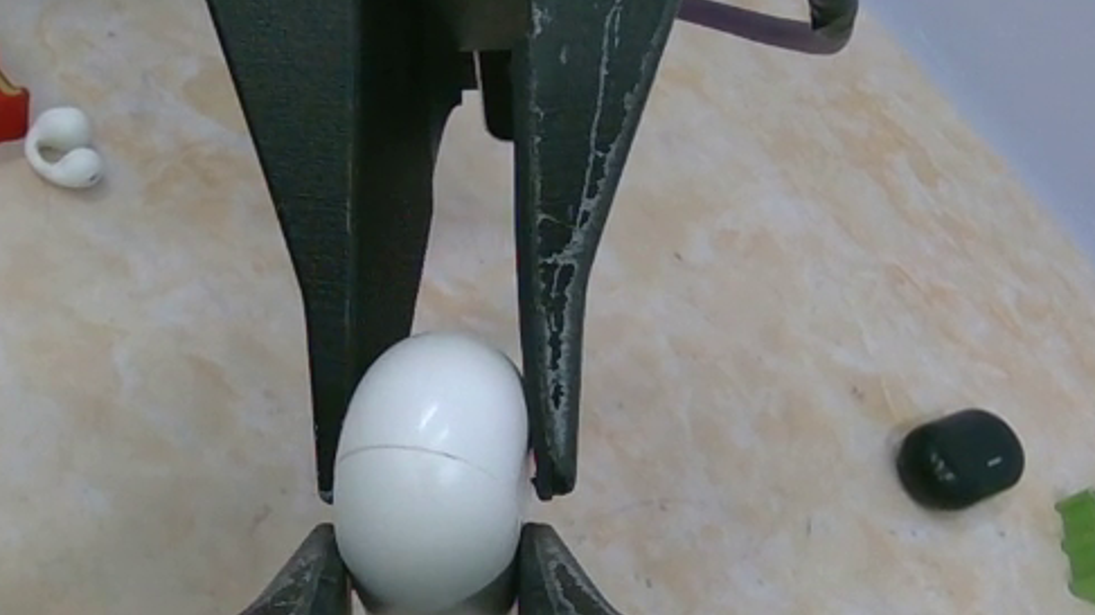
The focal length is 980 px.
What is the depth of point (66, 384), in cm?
28.8
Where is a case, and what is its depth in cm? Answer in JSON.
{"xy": [424, 478], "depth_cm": 11.7}
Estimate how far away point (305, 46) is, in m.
0.127
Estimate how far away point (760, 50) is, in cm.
54.8
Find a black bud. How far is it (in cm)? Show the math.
Position in the image: (958, 458)
Endpoints: (942, 418), (977, 503)
Span in pixels = sqrt((977 - 942)**2 + (503 - 418)**2) = 92 px
Physical span ~ 3.8 cm
Depth = focal length * physical span / span in pixels = 980 * 3.8 / 92 = 40.5 cm
